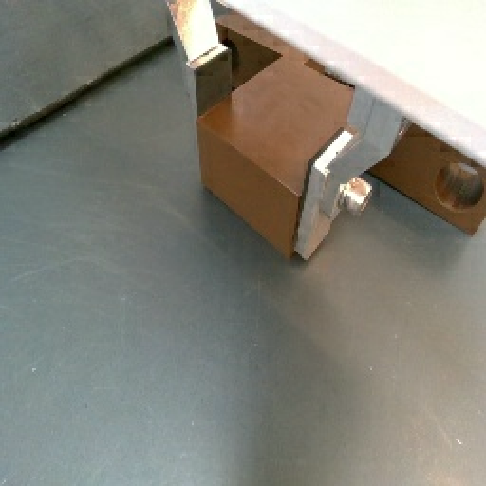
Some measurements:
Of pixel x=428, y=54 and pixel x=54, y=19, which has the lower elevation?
pixel x=54, y=19
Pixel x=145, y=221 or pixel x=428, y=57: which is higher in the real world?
pixel x=428, y=57
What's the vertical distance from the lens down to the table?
~10.4 cm
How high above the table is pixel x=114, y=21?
~2.5 cm
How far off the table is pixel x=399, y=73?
~7.7 cm
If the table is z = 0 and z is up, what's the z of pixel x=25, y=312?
~0.0 cm
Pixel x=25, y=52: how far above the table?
~2.8 cm
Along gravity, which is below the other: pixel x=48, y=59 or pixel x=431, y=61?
pixel x=48, y=59
